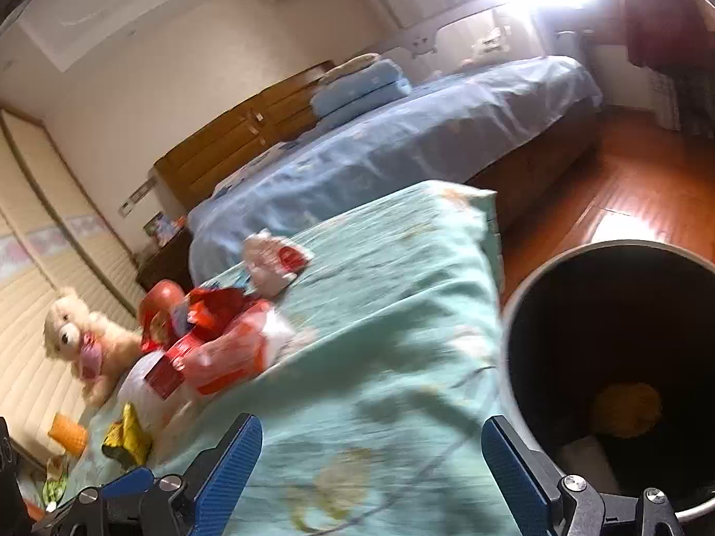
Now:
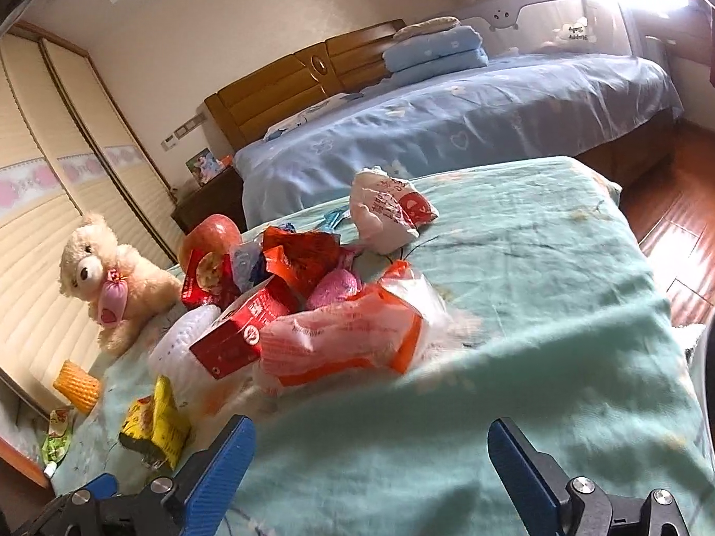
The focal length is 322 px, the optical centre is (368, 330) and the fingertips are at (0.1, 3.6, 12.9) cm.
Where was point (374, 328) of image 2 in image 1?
[239, 346]
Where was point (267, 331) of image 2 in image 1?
[186, 358]
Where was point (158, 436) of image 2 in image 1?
[128, 443]
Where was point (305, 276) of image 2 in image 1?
[222, 321]
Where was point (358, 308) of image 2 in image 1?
[231, 336]
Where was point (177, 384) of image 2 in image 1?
[140, 408]
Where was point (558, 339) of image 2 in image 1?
[350, 331]
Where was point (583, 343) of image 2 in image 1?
[368, 330]
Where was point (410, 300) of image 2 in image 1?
[258, 325]
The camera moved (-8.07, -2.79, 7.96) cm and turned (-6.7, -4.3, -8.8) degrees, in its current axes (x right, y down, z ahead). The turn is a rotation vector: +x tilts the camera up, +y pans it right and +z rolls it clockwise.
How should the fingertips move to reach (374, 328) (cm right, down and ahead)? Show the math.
Match in image 1: (239, 346)
Lens distortion: too large to triangulate
Depth: about 15.5 cm
Right of the camera = (x - centre x) * depth / focal length = (374 - 368) * 15.5 / 322 = 0.3 cm
Down from the camera = (y - centre y) * depth / focal length = (328 - 330) * 15.5 / 322 = -0.1 cm
Offset = (right, down, depth) - fingertips = (0.3, -0.1, 15.5) - (0.1, 3.6, 12.9) = (0.2, -3.7, 2.6) cm
If I closed now, would that point be between the fingertips? no
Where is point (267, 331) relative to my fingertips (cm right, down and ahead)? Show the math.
Match in image 1: (186, 358)
Lens distortion: too large to triangulate
Depth: about 17.2 cm
Right of the camera: about -5.6 cm
Down from the camera: about 0.0 cm
Offset = (right, down, depth) - fingertips = (-5.6, 0.0, 17.2) - (0.1, 3.6, 12.9) = (-5.7, -3.6, 4.3) cm
If I closed now, would that point be between the fingertips? no
